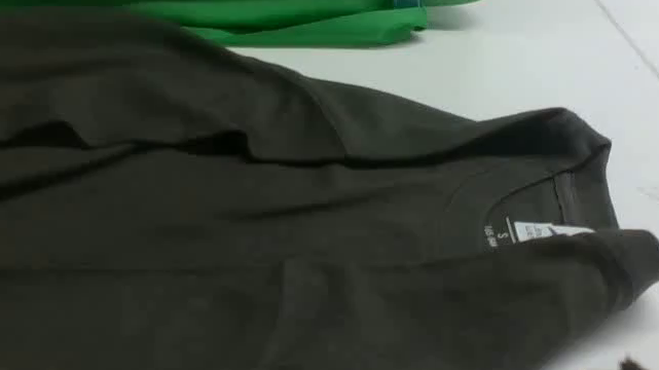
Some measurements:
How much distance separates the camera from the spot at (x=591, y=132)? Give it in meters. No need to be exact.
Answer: 0.49 m
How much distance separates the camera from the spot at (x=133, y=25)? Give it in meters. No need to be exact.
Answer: 0.54 m
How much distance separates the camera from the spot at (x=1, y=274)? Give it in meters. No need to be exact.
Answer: 0.37 m
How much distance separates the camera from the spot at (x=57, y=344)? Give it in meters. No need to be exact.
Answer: 0.34 m
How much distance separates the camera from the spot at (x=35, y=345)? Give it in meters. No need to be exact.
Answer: 0.34 m
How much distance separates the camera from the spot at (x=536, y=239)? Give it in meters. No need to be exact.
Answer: 0.41 m
